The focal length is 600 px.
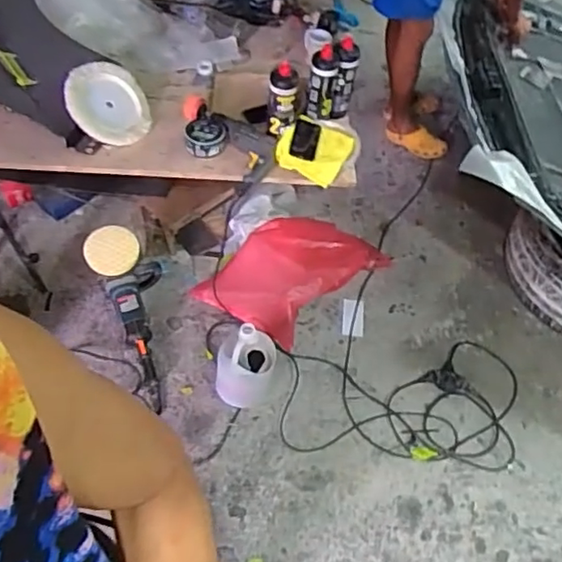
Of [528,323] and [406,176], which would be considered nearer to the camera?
[528,323]

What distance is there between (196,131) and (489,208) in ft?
3.607

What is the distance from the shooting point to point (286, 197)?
2.162m

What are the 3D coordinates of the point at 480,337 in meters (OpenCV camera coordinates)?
(0.616, 0.174, 1.835)

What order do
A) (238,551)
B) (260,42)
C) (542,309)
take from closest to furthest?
1. (238,551)
2. (542,309)
3. (260,42)

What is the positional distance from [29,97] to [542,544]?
5.889 feet

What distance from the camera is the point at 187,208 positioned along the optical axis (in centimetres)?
207.4

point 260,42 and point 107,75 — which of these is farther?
point 260,42

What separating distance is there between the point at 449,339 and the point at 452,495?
476 millimetres

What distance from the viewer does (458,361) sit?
175.3 centimetres

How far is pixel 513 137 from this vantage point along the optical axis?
5.451 ft

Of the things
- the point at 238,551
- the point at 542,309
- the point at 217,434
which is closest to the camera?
the point at 238,551

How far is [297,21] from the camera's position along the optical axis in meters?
2.128

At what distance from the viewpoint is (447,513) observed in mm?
1502

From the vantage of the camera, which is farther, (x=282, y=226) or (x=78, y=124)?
(x=282, y=226)

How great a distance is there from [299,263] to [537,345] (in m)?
0.771

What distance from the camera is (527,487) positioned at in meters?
1.536

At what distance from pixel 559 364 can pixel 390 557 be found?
2.576 ft

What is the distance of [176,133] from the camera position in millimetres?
1754

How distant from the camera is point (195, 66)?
196.2 centimetres

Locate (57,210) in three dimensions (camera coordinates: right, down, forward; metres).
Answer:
(-0.778, -0.244, 2.088)

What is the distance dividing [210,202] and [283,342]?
58.9 cm

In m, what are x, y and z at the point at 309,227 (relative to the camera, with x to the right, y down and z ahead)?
(0.094, -0.176, 1.953)
